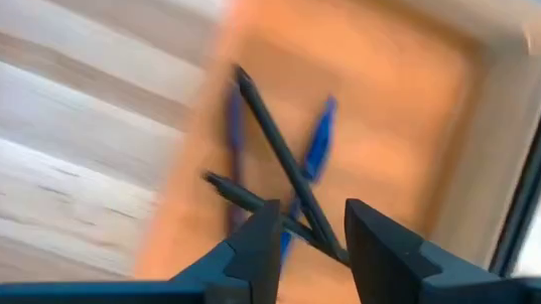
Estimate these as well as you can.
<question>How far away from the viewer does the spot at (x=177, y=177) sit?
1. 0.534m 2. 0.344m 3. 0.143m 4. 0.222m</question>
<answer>4</answer>
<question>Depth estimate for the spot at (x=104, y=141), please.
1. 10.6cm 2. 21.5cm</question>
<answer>2</answer>
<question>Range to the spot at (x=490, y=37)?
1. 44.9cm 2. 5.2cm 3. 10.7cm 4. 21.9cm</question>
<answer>4</answer>
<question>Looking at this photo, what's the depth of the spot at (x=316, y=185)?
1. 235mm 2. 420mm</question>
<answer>1</answer>
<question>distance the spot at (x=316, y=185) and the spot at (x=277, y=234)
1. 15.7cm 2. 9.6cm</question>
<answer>1</answer>
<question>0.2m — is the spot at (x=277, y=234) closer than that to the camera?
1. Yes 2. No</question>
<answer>1</answer>
